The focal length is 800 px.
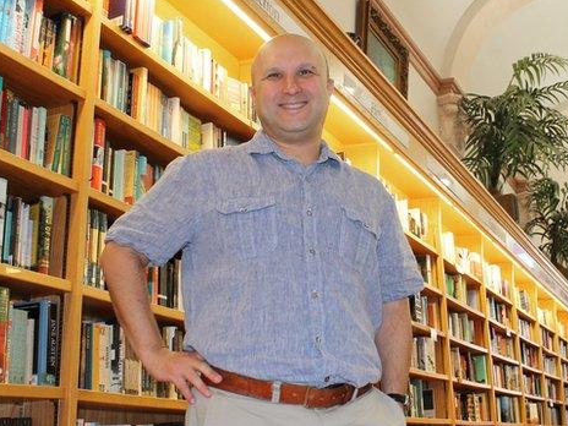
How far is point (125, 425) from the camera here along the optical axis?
8.97 ft

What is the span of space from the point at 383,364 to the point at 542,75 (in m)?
7.25

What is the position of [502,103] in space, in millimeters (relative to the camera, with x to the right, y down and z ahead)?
(2056, -1031, 7454)

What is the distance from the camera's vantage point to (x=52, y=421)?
2284 mm

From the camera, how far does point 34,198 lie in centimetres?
250

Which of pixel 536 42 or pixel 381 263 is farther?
pixel 536 42

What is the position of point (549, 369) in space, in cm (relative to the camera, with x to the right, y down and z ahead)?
(313, 185, 934)

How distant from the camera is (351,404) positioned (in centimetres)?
154

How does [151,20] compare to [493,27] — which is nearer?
[151,20]

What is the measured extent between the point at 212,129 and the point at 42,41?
0.94 meters

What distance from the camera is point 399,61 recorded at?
248 inches

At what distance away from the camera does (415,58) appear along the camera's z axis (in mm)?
6912

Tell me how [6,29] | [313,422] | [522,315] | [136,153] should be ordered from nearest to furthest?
[313,422] → [6,29] → [136,153] → [522,315]

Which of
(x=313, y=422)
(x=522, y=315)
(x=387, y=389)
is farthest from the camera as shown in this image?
(x=522, y=315)

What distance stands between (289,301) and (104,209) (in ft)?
4.25

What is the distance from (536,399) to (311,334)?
24.3 feet

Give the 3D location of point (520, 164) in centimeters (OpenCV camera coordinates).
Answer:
(228, -47, 763)

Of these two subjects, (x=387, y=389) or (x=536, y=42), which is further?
(x=536, y=42)

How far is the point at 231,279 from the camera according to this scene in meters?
1.57

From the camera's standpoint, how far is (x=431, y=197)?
5.81m

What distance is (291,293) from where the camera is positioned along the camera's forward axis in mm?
1563

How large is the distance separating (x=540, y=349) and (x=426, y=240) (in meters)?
3.86

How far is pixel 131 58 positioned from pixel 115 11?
7.7 inches
